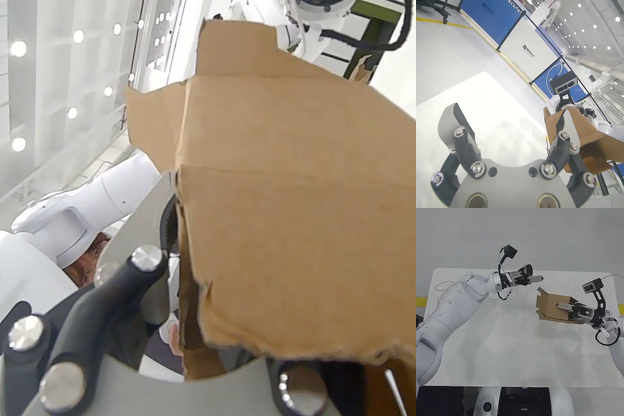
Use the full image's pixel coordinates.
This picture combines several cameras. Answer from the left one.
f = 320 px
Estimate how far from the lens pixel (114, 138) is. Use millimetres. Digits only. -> 7000
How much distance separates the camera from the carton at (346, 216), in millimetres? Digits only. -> 65
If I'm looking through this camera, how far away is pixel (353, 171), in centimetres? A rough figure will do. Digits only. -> 7
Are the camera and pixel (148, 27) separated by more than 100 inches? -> Yes.
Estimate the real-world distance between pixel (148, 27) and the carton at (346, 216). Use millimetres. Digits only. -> 7718
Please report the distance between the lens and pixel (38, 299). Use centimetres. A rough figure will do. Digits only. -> 40
